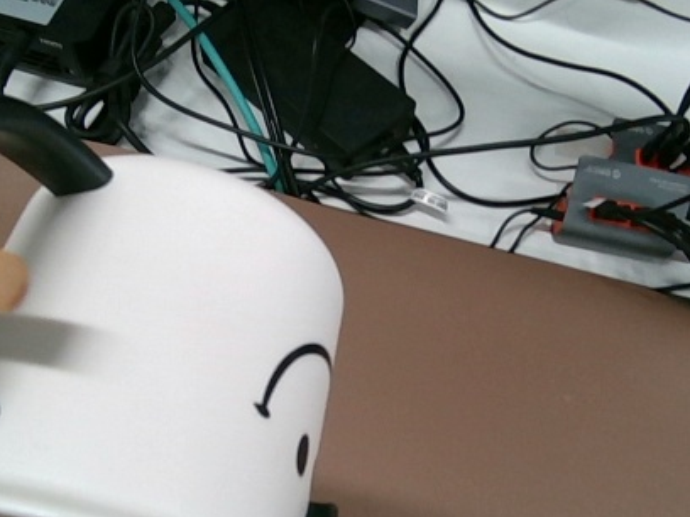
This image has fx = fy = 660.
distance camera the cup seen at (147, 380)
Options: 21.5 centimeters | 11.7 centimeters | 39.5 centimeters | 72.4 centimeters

11.7 centimeters

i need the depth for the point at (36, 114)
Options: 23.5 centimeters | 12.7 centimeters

12.7 centimeters

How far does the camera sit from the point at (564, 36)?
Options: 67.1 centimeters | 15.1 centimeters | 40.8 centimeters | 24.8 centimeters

67.1 centimeters

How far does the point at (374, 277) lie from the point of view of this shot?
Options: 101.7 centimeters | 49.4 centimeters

49.4 centimeters

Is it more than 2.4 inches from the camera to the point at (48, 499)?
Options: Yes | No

Yes

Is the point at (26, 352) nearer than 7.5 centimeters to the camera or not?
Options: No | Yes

No

